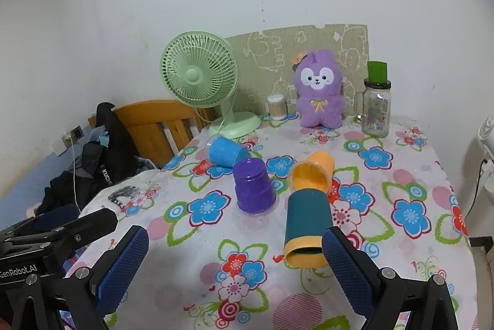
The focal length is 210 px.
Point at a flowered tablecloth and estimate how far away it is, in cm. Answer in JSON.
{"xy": [182, 289], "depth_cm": 25.9}
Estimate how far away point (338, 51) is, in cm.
48.2
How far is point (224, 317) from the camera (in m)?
0.215
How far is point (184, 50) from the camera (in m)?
0.456
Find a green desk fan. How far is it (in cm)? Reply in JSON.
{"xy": [202, 78], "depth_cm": 48.4}
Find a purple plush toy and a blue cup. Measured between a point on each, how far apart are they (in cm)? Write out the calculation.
Purple plush toy: at (320, 88), depth ≈ 48.9 cm
Blue cup: at (227, 151), depth ≈ 45.6 cm
Difference in the image plane ≈ 29.6 cm
Depth difference = 48.9 - 45.6 = 3.3 cm
Distance = √(difference in the image plane² + depth difference²) = √(29.6² + 3.3²) = 29.8 cm
